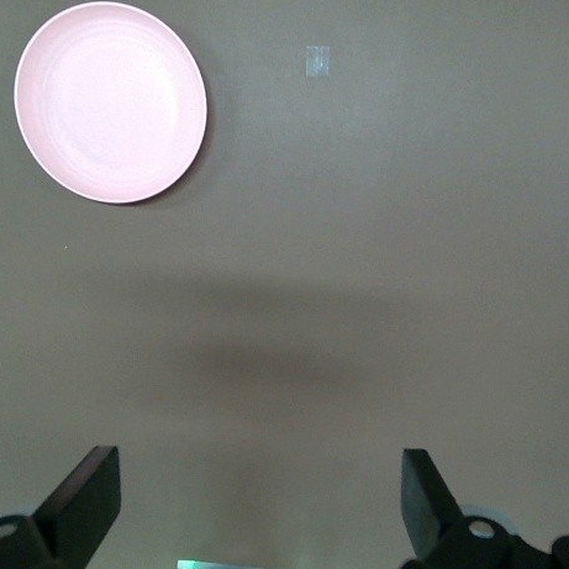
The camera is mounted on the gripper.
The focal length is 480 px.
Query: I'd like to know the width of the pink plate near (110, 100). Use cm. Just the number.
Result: 20.1
